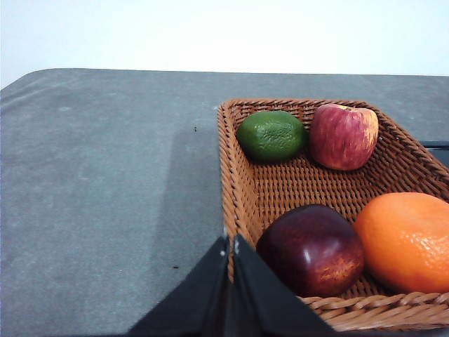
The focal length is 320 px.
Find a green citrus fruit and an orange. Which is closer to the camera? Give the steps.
Green citrus fruit: pixel (270, 136), depth ≈ 34.5 cm
Orange: pixel (401, 227), depth ≈ 21.0 cm
Compare the depths: 21.0 < 34.5
Answer: orange
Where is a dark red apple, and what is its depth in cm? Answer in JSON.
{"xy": [311, 247], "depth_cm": 19.2}
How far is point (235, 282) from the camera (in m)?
0.107
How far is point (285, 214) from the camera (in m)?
0.221
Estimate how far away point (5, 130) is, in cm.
44.6
